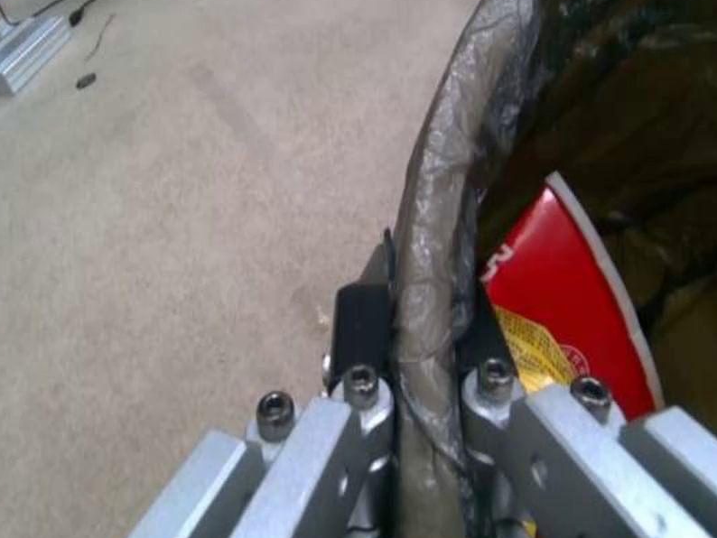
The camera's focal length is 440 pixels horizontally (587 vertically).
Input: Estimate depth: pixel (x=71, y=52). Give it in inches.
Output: 44.6
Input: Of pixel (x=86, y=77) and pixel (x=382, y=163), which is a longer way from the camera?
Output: pixel (x=86, y=77)
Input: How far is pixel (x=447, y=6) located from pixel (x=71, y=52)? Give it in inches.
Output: 38.4
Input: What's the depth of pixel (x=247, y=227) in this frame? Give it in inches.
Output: 29.8
